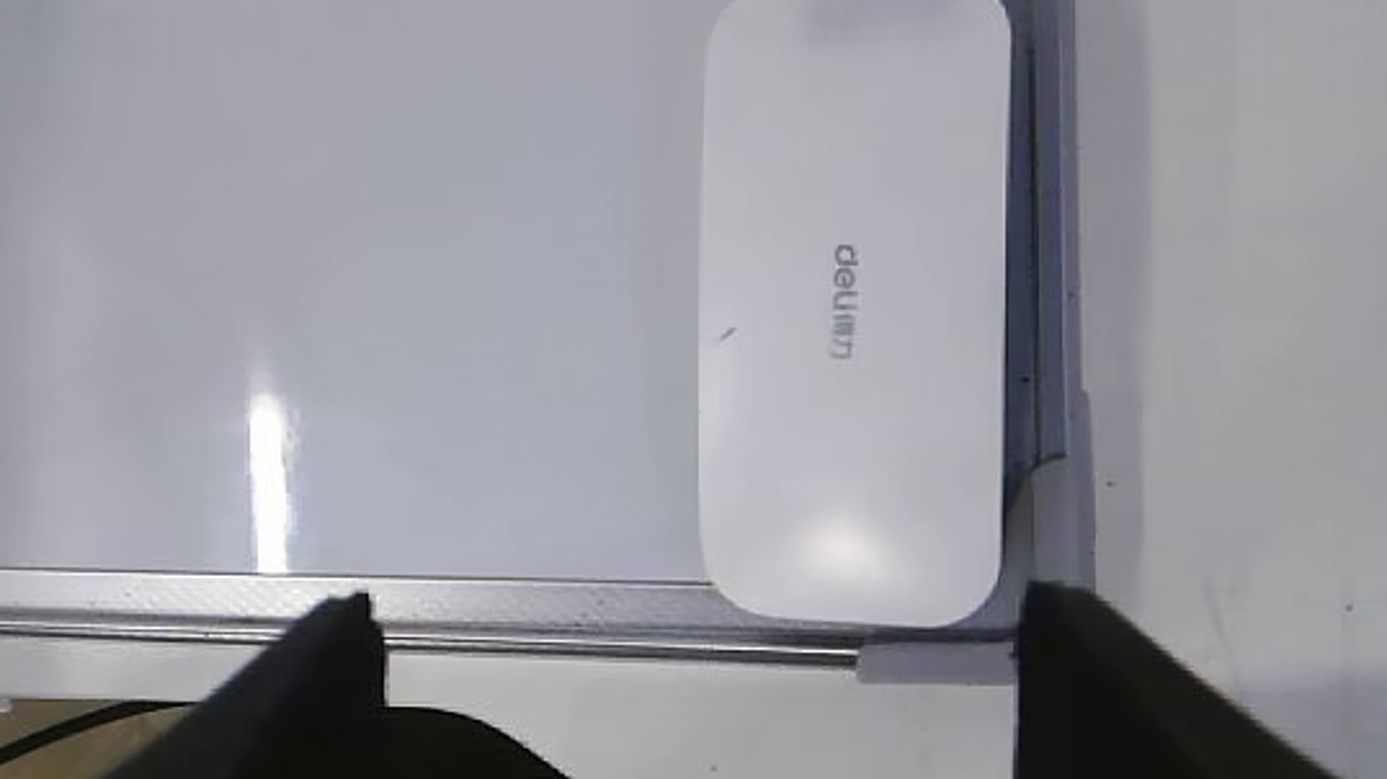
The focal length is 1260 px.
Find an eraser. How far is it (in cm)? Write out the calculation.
Pixel: (859, 297)
Opposite edges: (701, 294), (1005, 299)
Apparent size = sqrt((1005 - 701)^2 + (299 - 294)^2) = 304 px
True size: about 6.8 cm
Distance from the camera = focal length * true size / apparent size = 1260 * 6.8 / 304 = 28.2 cm
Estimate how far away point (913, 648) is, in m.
0.304
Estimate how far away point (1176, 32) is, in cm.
29.5
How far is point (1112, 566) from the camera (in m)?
0.305
